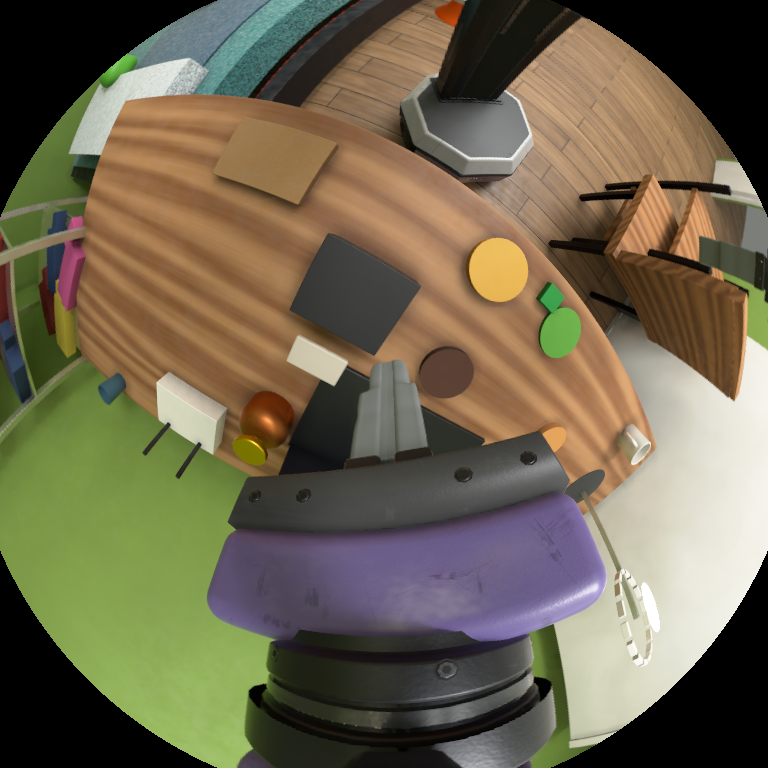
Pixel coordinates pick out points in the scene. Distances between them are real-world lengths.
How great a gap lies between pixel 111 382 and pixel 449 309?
863mm

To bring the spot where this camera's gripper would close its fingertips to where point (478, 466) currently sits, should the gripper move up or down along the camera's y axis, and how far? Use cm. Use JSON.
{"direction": "down", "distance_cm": 2.2}

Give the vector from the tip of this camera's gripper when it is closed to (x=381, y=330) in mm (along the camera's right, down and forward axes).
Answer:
(-9, -72, 187)

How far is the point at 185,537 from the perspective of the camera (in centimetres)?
44.1

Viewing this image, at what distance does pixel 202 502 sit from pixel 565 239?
1.82m

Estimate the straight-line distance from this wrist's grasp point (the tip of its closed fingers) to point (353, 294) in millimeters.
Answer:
204

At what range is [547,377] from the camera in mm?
435

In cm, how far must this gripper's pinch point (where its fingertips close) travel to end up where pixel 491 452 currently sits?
9.7

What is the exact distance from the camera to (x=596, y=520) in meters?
0.54

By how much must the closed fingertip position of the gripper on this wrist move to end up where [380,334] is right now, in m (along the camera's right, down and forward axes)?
(-0.010, -0.067, 0.190)

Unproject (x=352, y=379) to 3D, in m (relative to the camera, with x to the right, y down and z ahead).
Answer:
(-0.054, -0.008, 0.430)

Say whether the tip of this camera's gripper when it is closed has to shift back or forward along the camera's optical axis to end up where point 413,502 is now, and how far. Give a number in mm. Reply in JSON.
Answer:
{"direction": "back", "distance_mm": 99}

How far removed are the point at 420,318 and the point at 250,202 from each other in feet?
1.10

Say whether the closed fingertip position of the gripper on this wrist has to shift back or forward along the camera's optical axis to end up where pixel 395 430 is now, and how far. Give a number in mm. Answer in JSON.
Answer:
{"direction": "back", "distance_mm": 61}

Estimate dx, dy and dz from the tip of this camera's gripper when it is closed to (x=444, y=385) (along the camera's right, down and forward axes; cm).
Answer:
(10.0, 0.4, 27.8)

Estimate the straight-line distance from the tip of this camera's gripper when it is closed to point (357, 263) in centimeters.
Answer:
21.0

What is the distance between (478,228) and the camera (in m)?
0.31

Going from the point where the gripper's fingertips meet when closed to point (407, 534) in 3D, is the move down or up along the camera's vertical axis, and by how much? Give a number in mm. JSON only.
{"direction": "down", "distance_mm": 34}

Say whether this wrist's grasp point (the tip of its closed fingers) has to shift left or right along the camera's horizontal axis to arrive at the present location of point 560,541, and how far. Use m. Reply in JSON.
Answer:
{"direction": "right", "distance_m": 0.030}

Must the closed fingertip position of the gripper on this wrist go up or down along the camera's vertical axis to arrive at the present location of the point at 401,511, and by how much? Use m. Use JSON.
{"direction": "down", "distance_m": 0.031}
